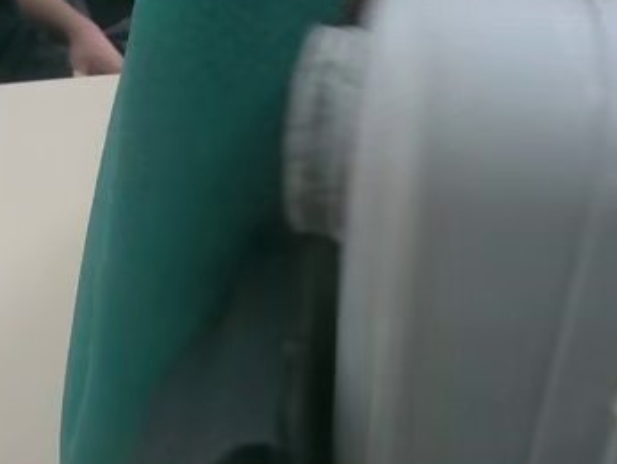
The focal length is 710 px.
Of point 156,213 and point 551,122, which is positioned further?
point 156,213

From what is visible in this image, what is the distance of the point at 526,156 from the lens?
53mm

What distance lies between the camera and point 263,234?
0.074m

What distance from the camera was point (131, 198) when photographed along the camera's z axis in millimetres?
76

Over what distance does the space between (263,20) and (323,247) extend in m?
0.023

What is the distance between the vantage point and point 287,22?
2.68 inches

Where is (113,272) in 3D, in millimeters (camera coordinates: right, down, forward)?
(-21, 4, 79)

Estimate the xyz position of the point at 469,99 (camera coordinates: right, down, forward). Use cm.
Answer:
(1.3, -1.1, 5.4)

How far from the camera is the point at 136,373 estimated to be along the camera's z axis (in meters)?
0.078

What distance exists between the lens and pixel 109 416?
7.8cm

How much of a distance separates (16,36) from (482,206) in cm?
94.6

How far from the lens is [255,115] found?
70 millimetres

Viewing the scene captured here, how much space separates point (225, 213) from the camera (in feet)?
0.241

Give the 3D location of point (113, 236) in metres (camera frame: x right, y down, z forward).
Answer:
(-0.021, 0.000, 0.079)

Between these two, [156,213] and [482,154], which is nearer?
[482,154]

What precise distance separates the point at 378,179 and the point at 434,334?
1.4 centimetres

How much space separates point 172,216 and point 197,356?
1.6cm

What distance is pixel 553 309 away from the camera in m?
0.056
